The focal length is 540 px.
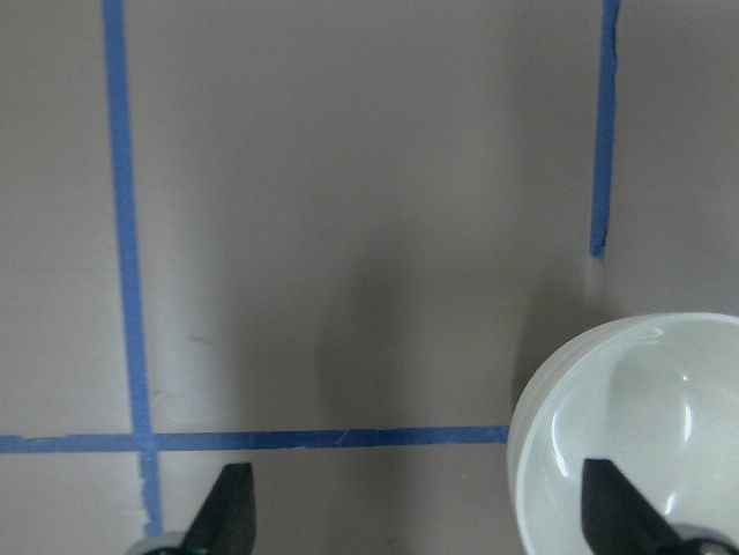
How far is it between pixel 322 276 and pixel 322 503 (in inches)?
4.94

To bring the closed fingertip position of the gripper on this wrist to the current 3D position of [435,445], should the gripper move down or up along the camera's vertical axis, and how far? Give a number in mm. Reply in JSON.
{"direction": "down", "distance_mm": 34}

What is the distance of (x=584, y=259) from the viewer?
0.941ft

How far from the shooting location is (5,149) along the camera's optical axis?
0.859 feet

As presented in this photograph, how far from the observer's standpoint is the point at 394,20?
0.266 m

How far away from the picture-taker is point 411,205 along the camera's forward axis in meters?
0.277

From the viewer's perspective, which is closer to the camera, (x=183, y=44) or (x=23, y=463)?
(x=183, y=44)

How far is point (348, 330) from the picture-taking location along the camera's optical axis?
28.3cm

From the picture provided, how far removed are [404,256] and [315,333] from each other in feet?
0.204

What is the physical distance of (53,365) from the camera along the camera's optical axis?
276mm

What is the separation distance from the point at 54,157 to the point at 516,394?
0.879 feet

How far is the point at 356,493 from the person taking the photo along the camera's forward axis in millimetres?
295

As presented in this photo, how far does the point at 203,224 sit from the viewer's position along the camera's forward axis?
27.2 cm

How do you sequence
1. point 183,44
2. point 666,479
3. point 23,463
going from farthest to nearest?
point 666,479, point 23,463, point 183,44

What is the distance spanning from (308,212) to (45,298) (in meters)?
0.141

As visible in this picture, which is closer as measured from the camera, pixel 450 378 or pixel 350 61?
pixel 350 61

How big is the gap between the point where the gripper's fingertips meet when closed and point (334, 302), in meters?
0.133

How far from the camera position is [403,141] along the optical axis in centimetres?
27.3

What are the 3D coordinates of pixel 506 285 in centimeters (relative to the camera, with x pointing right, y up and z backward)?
(7.1, -0.3, -28.6)

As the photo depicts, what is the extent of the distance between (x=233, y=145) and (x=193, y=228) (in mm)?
47

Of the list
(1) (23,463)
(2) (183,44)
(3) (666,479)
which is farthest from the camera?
(3) (666,479)

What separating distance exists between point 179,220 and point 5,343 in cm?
11.0

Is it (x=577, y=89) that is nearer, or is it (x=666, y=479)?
(x=577, y=89)

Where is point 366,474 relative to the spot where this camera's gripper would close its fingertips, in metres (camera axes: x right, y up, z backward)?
(-0.016, -0.049, -0.133)

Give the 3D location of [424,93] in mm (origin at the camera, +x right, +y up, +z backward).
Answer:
(26, 94, -271)

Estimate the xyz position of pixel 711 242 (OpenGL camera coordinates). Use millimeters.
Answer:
(184, 20, -290)

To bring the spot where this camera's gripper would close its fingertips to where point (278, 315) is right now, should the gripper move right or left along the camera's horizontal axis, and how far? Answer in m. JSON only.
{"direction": "left", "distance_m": 0.061}
